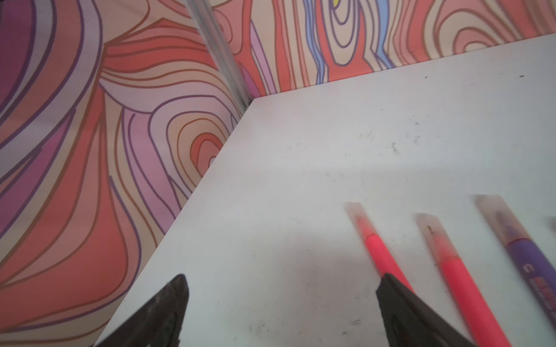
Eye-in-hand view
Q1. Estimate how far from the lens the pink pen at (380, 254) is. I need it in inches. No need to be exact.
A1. Around 7 in.

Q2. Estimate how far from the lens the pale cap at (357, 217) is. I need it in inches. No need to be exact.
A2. Around 8 in.

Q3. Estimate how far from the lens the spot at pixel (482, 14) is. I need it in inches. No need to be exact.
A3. Around 12 in.

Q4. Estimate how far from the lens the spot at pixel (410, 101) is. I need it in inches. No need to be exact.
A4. Around 12 in.

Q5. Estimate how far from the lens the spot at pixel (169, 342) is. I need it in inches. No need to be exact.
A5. Around 3 in.

